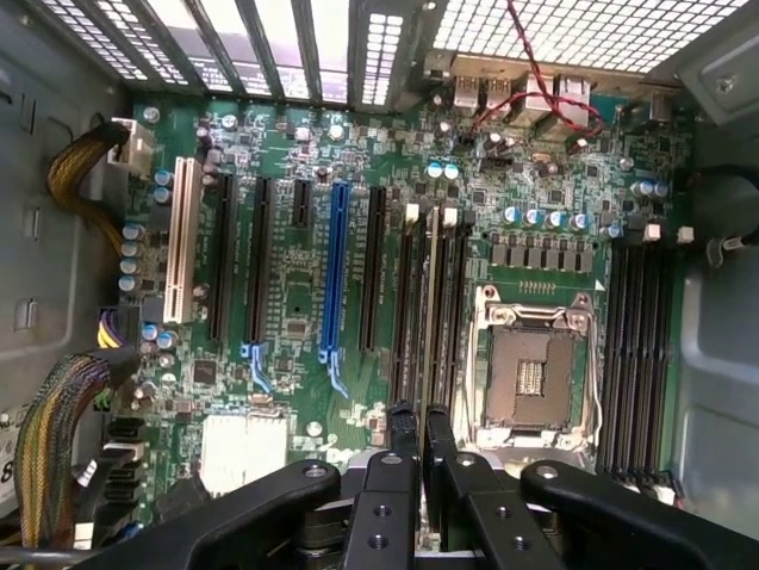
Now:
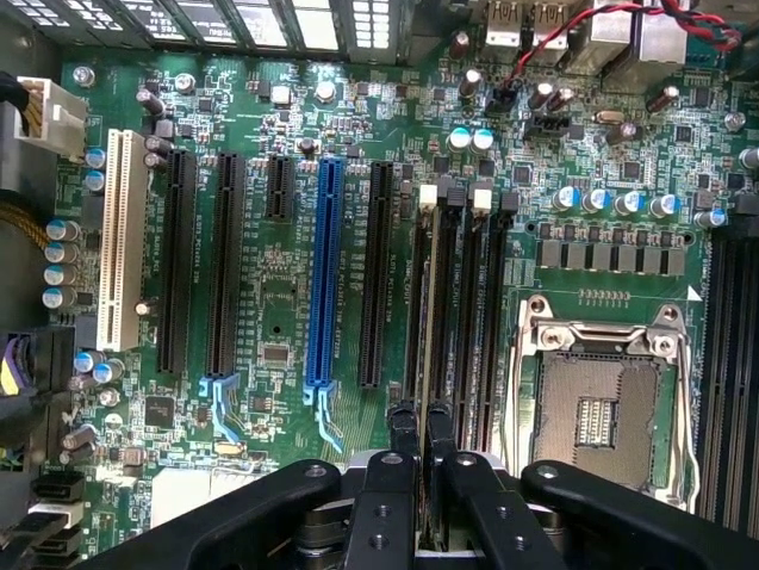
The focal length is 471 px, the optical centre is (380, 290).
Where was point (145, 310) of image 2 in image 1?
[201, 293]
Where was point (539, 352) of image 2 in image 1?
[490, 326]
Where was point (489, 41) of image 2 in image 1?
[456, 102]
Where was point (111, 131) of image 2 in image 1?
[177, 158]
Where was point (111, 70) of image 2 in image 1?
[172, 111]
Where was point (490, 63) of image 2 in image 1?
[456, 116]
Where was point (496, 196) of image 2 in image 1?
[460, 212]
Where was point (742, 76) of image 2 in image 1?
[632, 132]
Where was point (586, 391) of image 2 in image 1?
[524, 355]
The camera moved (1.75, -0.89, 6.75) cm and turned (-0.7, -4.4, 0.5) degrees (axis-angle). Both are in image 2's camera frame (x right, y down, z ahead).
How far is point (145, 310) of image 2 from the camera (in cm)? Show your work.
In image 1: (201, 293)
Lens distortion: small
With the camera's turn undone = (201, 293) rotated by (0.7, 4.4, -0.5) degrees = (241, 289)
Shift in x = 241 - 145 = 96 px
Pixels from centre = 241 - 380 = -139 px
Depth = (focal length · move right - pixels from centre · move ahead) / shift = (471 · 1.75 - (-139) · 6.75) / 96 = (824.25 - (-938.25)) / 96 = 1762.5 / 96 = 18.4 cm
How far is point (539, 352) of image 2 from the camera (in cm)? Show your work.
In image 1: (490, 326)
Lens distortion: small
With the camera's turn undone = (490, 326) rotated by (0.7, 4.4, -0.5) degrees = (529, 320)
Shift in y = 320 - 352 = -32 px
Pixels from centre = 320 - 290 = 30 px
Depth = (focal length · move down - pixels from centre · move ahead) / shift = (471 · (-0.89) - 30 · 6.75) / (-32) = (-419.19 - 202.5) / (-32) = -621.69 / (-32) = 19.4 cm
